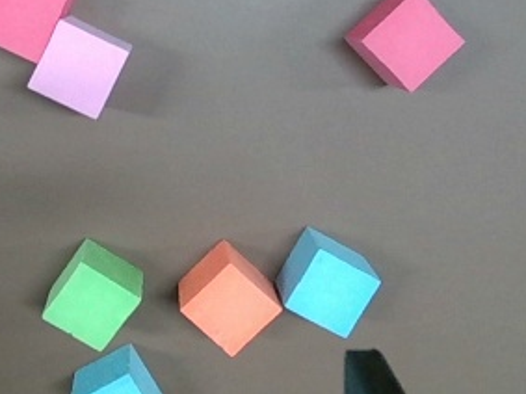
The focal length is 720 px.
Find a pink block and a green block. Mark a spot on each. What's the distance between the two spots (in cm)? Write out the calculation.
Pink block: at (404, 39), depth ≈ 56.0 cm
Green block: at (93, 296), depth ≈ 58.9 cm
Difference across the image ≈ 32.1 cm
Depth difference = 58.9 - 56.0 = 2.9 cm
Distance = sqrt(difference across the image^2 + depth difference^2) = sqrt(32.1^2 + 2.9^2) = 32.2 cm
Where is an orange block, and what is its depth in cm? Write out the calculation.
Location: (225, 296)
Edges: (195, 265), (259, 330)
Span in pixels = sqrt((259 - 195)^2 + (330 - 265)^2) = 91 px
Real span ≈ 7.6 cm
Depth = focal length * real span / span in pixels = 720 * 7.6 / 91 = 60.1 cm
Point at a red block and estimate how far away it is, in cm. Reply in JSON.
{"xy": [23, 8], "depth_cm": 54.9}
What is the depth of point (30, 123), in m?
0.625
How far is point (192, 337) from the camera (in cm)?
65.8
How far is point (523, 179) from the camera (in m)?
0.641
